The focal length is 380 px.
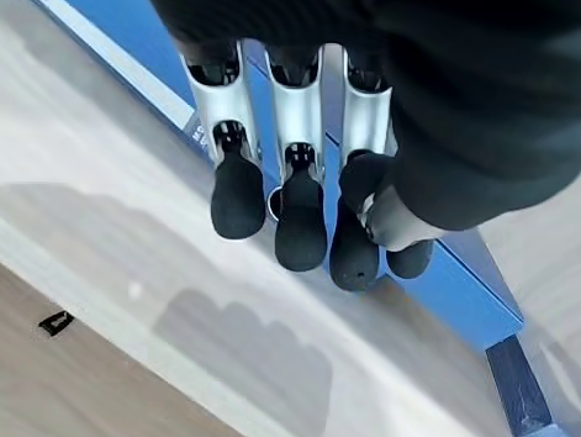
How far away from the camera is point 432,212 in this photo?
3.02 inches

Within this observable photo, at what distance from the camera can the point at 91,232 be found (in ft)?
0.524

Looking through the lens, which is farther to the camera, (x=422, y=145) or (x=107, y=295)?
(x=107, y=295)

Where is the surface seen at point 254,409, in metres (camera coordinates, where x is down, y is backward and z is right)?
(0.077, -0.149, -0.015)

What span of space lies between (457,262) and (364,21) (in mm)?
192

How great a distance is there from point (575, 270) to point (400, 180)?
499 millimetres

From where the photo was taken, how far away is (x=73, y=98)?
0.210m

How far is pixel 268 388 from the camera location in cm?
15.9

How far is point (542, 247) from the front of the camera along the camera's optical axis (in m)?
0.442

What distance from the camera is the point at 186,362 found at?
146mm

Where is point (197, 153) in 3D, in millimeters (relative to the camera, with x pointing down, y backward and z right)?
(-38, -246, -55)

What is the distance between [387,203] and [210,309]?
10.7 centimetres

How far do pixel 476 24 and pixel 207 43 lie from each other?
0.070 meters

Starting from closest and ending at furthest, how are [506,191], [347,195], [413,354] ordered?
[506,191] < [347,195] < [413,354]

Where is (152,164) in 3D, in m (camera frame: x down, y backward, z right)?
(-0.027, -0.212, -0.070)

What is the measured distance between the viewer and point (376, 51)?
0.080 m

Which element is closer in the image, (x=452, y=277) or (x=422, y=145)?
(x=422, y=145)

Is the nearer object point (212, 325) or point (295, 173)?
point (295, 173)

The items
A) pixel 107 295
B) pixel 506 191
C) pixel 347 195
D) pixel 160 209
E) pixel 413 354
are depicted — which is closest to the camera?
pixel 506 191

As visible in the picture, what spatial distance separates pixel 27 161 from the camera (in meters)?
0.164

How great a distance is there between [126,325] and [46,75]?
0.444ft

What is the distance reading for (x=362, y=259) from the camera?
0.115m

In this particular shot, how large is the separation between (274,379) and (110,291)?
0.074 metres
